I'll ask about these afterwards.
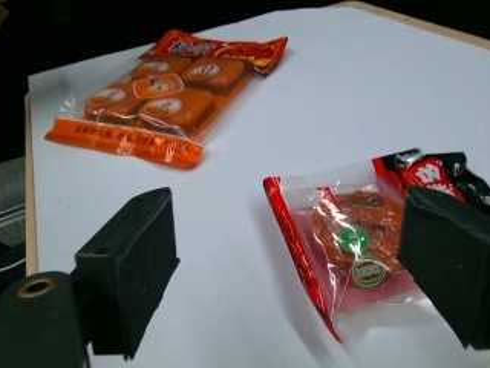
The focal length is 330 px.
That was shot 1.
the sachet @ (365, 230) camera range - 188 millimeters.
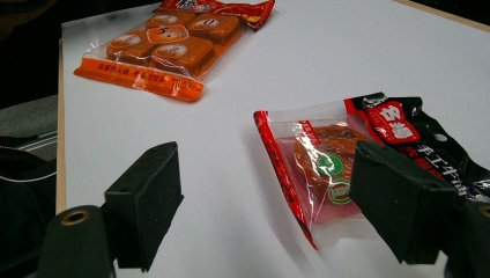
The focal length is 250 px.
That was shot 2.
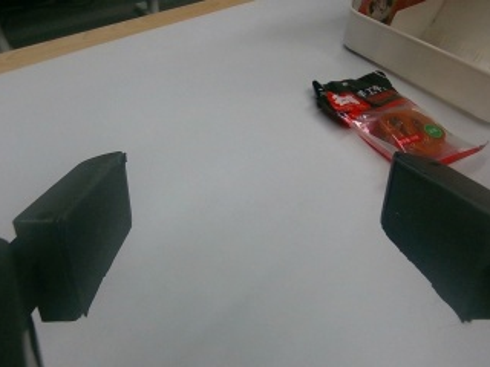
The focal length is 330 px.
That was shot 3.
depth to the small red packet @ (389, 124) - 313 millimeters.
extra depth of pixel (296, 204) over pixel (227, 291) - 52 millimeters.
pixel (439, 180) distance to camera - 81 millimeters.
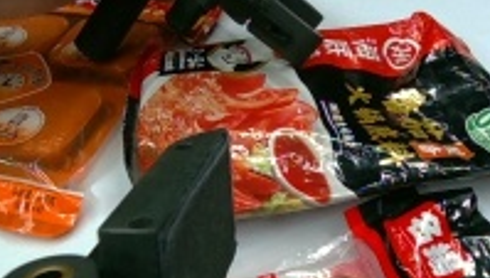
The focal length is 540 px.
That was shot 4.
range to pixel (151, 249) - 72 millimeters.
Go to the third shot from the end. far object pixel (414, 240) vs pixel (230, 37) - Pixel (230, 37).
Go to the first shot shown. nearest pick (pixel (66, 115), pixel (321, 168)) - Pixel (321, 168).
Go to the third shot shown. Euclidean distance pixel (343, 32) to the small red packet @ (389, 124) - 220 millimeters.
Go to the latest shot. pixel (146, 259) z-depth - 72 millimeters.
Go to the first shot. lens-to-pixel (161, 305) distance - 195 millimeters.
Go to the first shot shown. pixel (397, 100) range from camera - 324 millimeters.
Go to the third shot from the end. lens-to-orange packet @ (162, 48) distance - 292 millimeters.
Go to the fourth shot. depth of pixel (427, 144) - 268 millimeters.
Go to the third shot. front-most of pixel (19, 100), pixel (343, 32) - Pixel (19, 100).
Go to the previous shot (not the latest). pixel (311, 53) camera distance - 425 millimeters.
